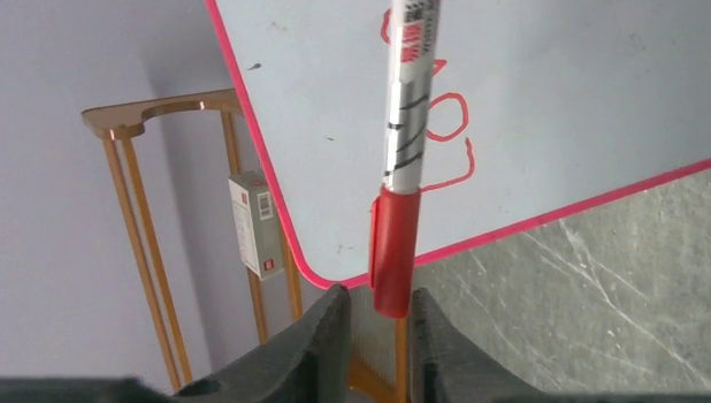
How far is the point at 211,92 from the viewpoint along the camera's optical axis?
609mm

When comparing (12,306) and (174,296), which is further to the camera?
(174,296)

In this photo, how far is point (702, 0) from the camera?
0.28 m

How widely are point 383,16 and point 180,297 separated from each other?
548 millimetres

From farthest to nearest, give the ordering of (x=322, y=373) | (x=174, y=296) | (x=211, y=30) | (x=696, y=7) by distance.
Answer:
(x=174, y=296), (x=211, y=30), (x=696, y=7), (x=322, y=373)

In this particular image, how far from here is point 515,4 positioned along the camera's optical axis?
0.29 meters

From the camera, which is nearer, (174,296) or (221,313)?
(174,296)

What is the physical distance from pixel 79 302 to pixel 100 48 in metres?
0.31

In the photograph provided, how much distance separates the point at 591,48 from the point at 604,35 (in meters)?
0.01

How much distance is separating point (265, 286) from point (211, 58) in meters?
0.31

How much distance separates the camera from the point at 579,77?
0.28 m

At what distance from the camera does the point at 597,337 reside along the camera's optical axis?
17.59 inches

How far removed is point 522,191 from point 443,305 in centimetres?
37.3

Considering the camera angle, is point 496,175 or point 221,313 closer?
point 496,175

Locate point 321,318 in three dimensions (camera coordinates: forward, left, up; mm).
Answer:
(108, 7, -25)

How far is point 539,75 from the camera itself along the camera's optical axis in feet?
0.94

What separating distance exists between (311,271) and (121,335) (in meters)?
0.50

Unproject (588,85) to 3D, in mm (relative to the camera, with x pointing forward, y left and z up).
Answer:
(282, -137, 68)

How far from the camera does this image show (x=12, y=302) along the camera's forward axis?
1.995 feet

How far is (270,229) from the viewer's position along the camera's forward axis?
0.59 meters

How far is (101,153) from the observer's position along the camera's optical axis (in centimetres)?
61.9

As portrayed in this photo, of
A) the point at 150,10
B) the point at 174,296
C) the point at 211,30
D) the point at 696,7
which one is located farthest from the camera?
the point at 174,296

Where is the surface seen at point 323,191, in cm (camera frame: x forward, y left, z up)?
(30.2, 1.8, 0.6)
